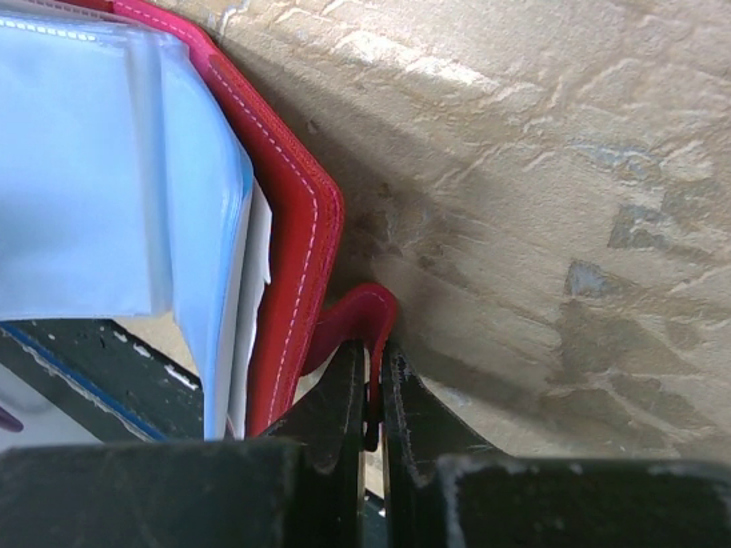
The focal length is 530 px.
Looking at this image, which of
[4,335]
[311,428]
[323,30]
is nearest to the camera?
[311,428]

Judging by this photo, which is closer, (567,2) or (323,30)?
(567,2)

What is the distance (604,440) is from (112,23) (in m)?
0.154

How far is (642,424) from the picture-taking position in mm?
117

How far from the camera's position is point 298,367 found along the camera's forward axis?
0.116m

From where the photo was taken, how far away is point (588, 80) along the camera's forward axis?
89mm

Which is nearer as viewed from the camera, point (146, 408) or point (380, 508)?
point (380, 508)

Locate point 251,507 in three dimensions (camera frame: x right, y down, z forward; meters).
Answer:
(-0.007, 0.014, 0.031)

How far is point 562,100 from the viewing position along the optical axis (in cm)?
9.3

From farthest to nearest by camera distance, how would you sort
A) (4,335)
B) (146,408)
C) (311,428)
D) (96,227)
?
(4,335), (146,408), (96,227), (311,428)

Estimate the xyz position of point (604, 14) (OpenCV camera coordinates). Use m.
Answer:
(0.038, -0.042, 0.084)

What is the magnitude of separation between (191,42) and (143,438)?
0.210 metres

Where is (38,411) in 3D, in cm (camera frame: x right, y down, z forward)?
(-21.9, 9.2, 35.1)

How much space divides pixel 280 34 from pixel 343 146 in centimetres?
2.8

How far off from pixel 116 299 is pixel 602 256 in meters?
0.134

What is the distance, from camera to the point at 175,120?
4.90 inches

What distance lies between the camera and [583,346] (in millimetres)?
115

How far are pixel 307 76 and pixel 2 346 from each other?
30.3cm

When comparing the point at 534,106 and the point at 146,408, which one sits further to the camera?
the point at 146,408

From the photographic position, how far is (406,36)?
0.338ft

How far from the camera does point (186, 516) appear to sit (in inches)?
1.21

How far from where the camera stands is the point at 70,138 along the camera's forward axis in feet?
0.428

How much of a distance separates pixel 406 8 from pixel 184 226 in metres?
0.072
